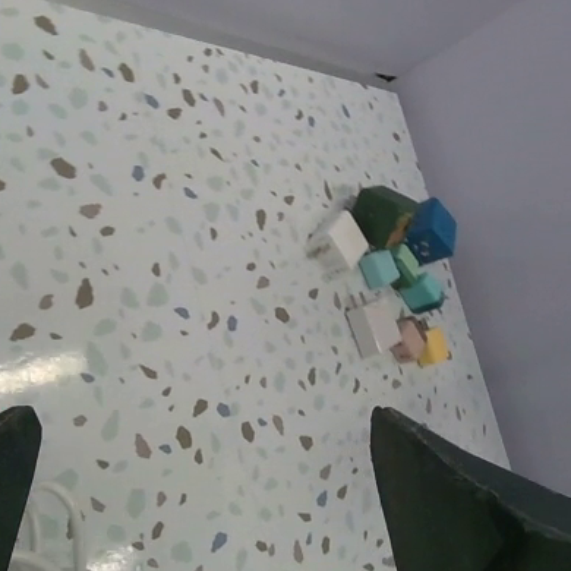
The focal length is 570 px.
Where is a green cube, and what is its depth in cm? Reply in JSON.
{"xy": [381, 213], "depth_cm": 65.2}
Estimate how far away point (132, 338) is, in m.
0.451
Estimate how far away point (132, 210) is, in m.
0.482
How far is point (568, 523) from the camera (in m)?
0.074
